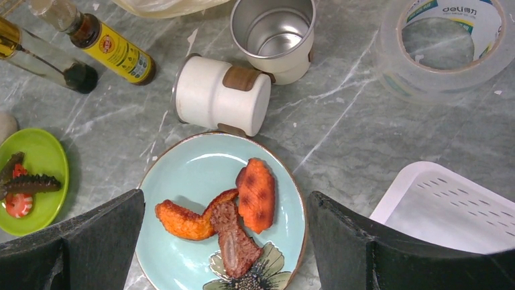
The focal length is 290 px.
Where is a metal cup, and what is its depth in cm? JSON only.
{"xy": [273, 23], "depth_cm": 31.2}
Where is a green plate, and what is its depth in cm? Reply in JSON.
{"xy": [32, 141], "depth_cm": 42.2}
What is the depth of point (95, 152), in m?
0.40
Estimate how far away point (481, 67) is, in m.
0.24
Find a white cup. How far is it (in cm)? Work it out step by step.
Position in the image: (221, 90)
Endpoints: (211, 129), (229, 63)
Apparent size = sqrt((229 - 211)^2 + (129 - 63)^2) = 68 px
Physical size ≈ 6.8 cm
Depth = focal length * physical size / apparent size = 290 * 6.8 / 68 = 29.0 cm
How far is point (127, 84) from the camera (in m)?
0.40
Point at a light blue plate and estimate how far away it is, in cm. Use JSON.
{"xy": [192, 174], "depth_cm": 34.1}
